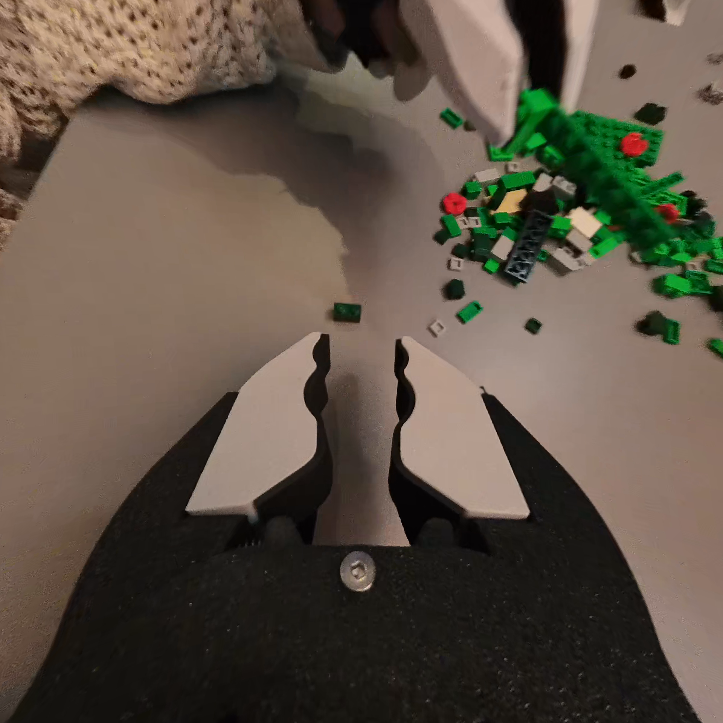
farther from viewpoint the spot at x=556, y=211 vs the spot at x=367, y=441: the spot at x=556, y=211
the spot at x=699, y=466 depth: 0.180 m
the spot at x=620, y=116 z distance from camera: 0.240 m
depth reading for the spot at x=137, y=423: 0.162 m
